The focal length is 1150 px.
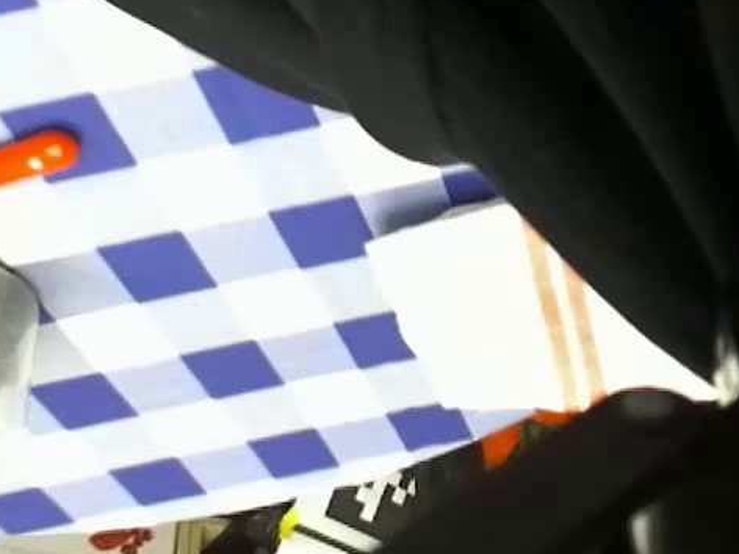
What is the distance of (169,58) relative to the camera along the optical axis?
47.9 centimetres

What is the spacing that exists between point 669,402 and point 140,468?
2.041 ft

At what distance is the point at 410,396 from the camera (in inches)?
26.36

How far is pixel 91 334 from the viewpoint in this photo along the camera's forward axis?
0.615 meters

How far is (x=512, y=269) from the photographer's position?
1.892 feet

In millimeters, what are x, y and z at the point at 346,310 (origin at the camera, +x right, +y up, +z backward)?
(-10, -17, -608)

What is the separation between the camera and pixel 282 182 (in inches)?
21.07

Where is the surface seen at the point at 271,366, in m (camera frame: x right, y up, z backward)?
(-0.050, -0.047, -0.644)

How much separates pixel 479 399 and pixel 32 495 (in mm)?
266

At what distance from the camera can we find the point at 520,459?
0.114m

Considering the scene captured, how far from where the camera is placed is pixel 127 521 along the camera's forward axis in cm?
75.7

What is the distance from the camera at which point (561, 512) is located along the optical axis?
0.344ft

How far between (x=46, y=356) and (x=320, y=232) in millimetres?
163

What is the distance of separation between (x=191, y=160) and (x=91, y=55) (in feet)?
0.215

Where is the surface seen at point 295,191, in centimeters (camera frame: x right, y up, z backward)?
(-3.2, 3.9, -53.9)

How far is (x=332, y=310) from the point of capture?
60.7 centimetres

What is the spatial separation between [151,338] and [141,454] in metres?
0.108
